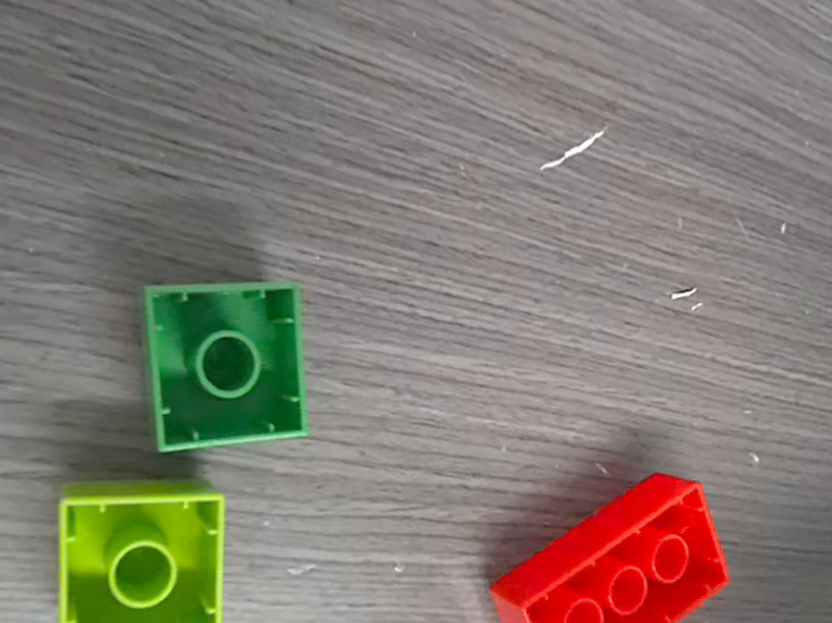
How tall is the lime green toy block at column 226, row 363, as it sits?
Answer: Its top is 2.1 cm up.
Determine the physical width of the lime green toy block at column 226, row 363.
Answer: 3.2 cm or so.
